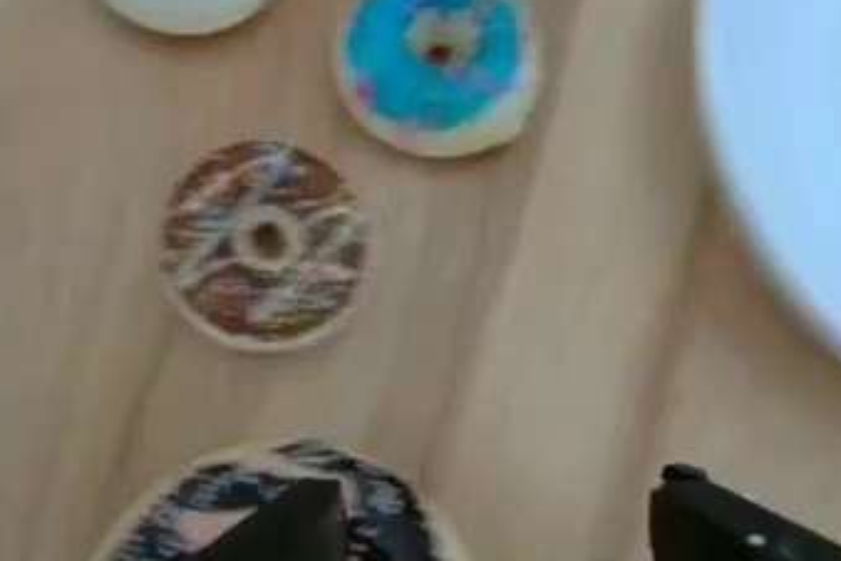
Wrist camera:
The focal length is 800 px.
The real-world width of the tiny brown donut at <264, 219> is close to 1.7 inches.
Going straight from the tiny brown donut at <264, 219> to the blue sprinkled donut at <435, 53> covers 2.1 inches.
